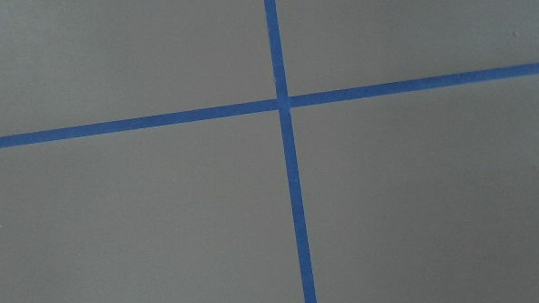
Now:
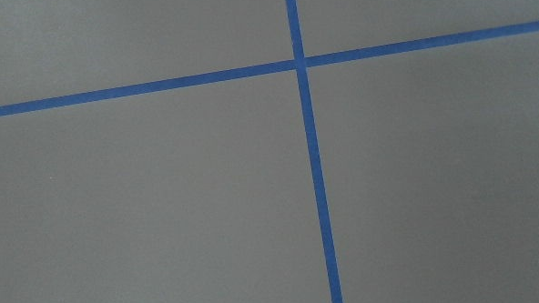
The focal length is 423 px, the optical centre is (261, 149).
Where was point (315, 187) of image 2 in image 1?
[297, 240]
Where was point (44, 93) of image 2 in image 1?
[10, 129]
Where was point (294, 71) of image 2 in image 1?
[277, 111]
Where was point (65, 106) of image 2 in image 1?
[31, 143]
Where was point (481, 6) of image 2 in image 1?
[485, 44]
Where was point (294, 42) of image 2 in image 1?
[278, 79]
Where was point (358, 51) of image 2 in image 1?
[348, 91]
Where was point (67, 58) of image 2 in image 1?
[36, 92]
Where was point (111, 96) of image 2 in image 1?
[80, 135]
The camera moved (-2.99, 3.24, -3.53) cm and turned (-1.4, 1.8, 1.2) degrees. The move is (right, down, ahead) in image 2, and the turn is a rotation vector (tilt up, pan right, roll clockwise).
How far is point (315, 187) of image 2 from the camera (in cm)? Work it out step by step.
Same point in image 1: (297, 240)
Lens distortion: small
With the camera's turn undone = (297, 240) rotated by (1.4, -1.8, -1.2) degrees = (285, 228)
Parallax in y = 228 - 187 = 41 px
Pixels from centre = 228 - 149 = 79 px
Depth = (focal length × move down - pixels from centre × move ahead) / parallax = (423 × 3.24 - 79 × (-3.53)) / 41 = (1370.52 - (-278.87)) / 41 = 1649.39 / 41 = 40.2 cm
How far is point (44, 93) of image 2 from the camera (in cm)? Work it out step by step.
Same point in image 1: (10, 129)
Lens distortion: small
With the camera's turn undone = (10, 129) rotated by (1.4, -1.8, -1.2) degrees = (-9, 124)
Parallax in x = -9 - 44 = -53 px
Pixels from centre = -9 - 261 = -270 px
Depth = (focal length × move right - pixels from centre × move ahead) / parallax = (423 × (-2.99) - (-270) × (-3.53)) / (-53) = (-1264.77 - 953.1) / (-53) = -2217.87 / (-53) = 41.8 cm
